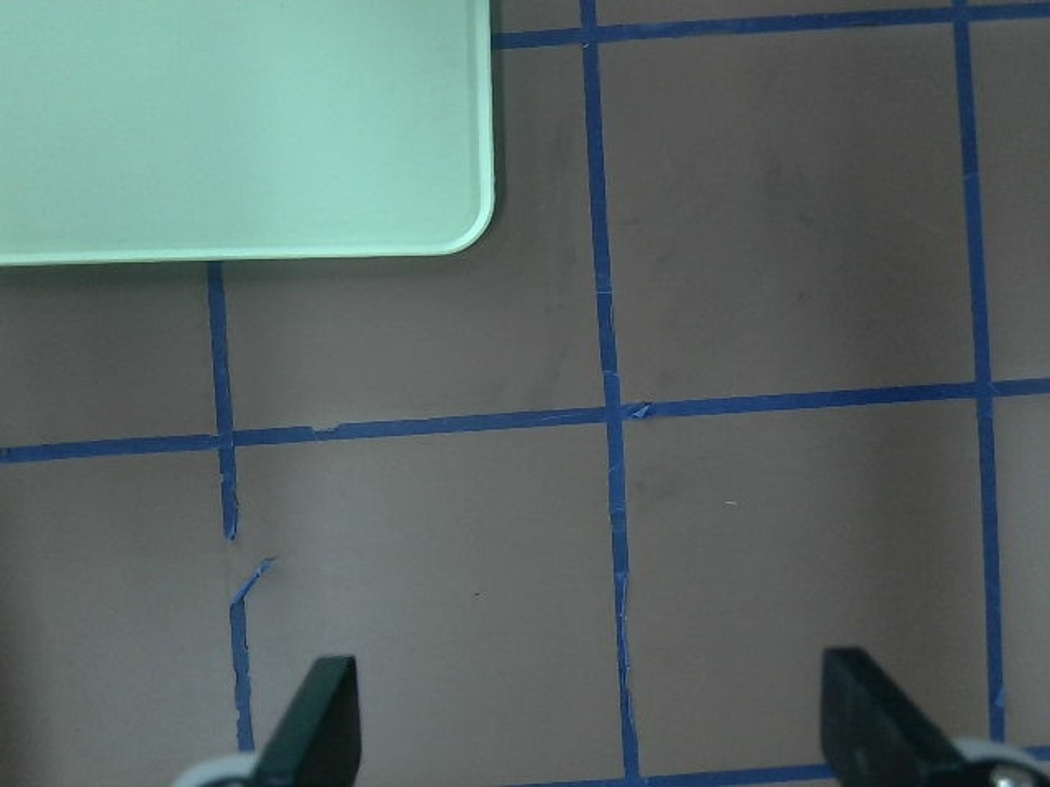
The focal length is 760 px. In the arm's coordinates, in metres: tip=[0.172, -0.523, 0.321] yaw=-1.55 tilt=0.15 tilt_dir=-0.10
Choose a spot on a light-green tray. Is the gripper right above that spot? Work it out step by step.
Light-green tray: pixel (228, 115)
Going straight down, the gripper lands at: (543, 510)
Offset right in the picture ~ -0.191 m
Offset up in the picture ~ 0.250 m
Picture right, in the arm's axes = (cos(yaw), sin(yaw)) = (cos(-1.55), sin(-1.55)) = (0.021, -1.000)
Picture up, in the arm's axes = (-sin(yaw), cos(yaw)) = (1.000, 0.021)
Move = offset right * picture right + offset up * picture up = -0.191 * (0.021, -1.000) + 0.250 * (1.000, 0.021) = (0.246, 0.196) m
New position = tip + move = (0.172, -0.523) + (0.246, 0.196) = (0.418, -0.327) m
Length of the move = sqrt(0.246**2 + 0.196**2) = 0.315 m
Lined up (within 0.02 m)? 0.315 >= 0.02, so no
